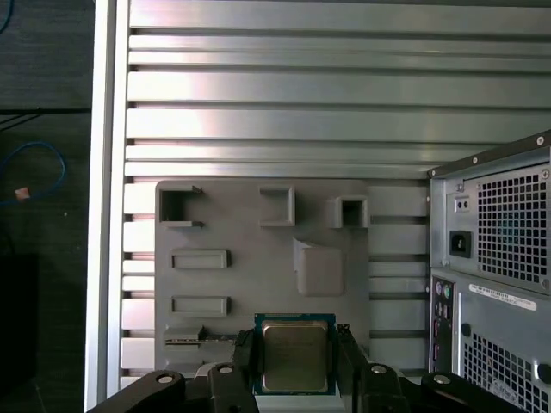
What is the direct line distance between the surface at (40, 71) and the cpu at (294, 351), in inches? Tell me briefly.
Close to 58.3 inches.

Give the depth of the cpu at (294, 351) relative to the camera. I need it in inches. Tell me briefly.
The camera is 5.9 inches from the cpu at (294, 351).

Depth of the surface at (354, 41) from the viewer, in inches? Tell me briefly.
Depth: 14.3 inches.

